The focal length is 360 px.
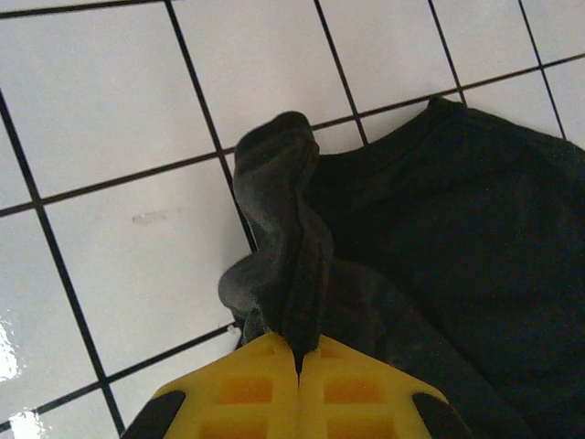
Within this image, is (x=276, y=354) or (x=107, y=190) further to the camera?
(x=107, y=190)

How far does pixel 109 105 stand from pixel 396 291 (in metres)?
0.207

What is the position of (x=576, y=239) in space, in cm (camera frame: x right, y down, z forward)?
(24.2, 1.5, 30.3)

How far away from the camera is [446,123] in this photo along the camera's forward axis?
26.8 cm

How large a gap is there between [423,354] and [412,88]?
0.628 ft

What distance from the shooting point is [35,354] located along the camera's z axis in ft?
0.589

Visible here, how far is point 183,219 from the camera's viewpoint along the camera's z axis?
0.684ft

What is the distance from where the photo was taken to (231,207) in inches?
8.61

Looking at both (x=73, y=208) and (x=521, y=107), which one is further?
(x=521, y=107)

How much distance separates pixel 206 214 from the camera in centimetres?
21.3

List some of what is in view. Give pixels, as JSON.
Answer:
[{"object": "black cloth", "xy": [283, 247]}]

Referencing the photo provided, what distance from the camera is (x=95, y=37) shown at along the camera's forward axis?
201mm

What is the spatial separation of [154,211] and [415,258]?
17.2cm

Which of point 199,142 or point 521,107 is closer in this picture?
point 199,142

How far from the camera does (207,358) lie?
0.678 feet

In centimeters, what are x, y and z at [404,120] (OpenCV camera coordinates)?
(8.4, -7.5, 26.6)

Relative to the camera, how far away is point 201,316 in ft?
0.680
